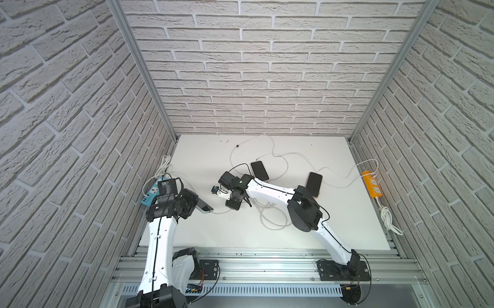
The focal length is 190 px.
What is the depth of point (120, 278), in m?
0.733
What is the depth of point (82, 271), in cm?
60.6
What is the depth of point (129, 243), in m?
0.837
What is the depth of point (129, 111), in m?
0.804
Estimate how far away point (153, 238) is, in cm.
47.2
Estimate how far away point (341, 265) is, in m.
0.658
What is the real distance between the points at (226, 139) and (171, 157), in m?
0.354
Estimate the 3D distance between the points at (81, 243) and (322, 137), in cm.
126.2
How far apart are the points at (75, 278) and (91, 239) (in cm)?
11.3
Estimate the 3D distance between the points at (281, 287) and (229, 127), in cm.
88.2
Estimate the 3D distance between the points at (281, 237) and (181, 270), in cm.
45.5
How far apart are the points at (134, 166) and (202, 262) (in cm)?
52.5
